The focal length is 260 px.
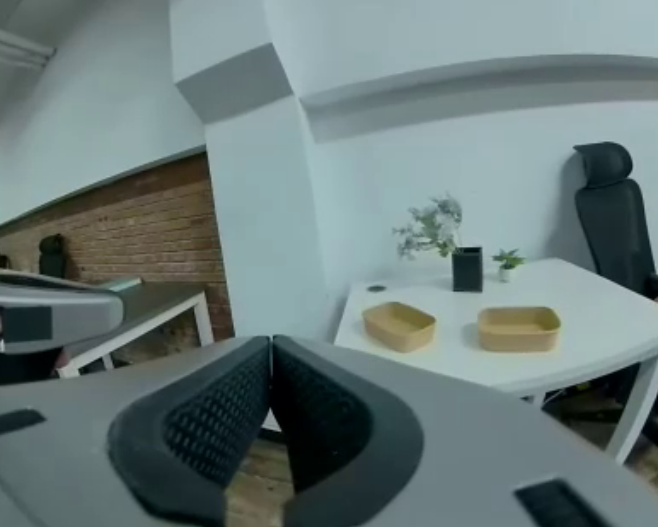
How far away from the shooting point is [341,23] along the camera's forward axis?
2.350 ft

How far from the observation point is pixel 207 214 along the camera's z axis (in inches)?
46.10

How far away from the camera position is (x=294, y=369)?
0.10m

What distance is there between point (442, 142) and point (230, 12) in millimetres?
934

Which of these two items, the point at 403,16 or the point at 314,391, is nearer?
the point at 314,391

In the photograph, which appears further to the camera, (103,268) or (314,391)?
(103,268)

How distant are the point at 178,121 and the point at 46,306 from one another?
120.5cm

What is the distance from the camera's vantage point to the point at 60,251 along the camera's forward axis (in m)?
1.39

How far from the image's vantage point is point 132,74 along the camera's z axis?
87.9 centimetres

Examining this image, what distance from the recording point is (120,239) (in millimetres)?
1306

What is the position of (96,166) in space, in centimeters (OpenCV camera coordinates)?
(-135.8, -52.5, 105.3)

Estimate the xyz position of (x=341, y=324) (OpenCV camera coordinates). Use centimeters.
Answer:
(3.6, 16.4, 70.9)

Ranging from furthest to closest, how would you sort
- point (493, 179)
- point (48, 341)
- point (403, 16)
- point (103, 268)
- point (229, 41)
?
point (103, 268), point (493, 179), point (403, 16), point (229, 41), point (48, 341)

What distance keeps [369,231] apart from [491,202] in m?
0.51

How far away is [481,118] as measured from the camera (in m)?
0.88

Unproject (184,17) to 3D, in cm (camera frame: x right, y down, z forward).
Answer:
(-51.5, -93.5, 60.2)

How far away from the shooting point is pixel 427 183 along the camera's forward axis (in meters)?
0.98

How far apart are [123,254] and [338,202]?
4.551ft

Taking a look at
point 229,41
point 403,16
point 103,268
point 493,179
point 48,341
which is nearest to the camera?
point 48,341

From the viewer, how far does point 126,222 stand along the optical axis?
1267 millimetres

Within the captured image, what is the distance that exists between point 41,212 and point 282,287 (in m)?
2.48

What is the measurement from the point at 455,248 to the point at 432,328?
34.5 cm
